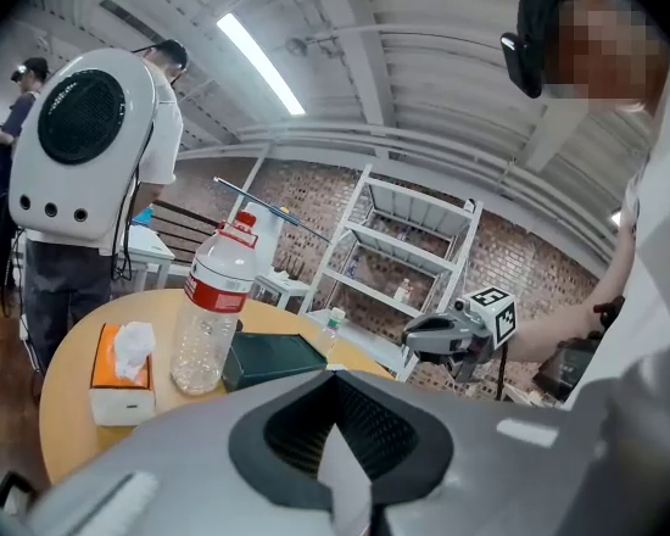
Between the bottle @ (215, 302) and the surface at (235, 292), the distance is 0.03 meters.
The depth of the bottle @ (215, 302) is 0.24 meters.
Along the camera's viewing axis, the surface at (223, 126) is 2.87 meters out.
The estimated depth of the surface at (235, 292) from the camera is 0.25 meters.
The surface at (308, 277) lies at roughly 2.28 meters from the camera.
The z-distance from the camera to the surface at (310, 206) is 2.42 meters.
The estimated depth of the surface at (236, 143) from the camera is 3.35 meters.
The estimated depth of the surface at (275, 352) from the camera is 0.39 meters.
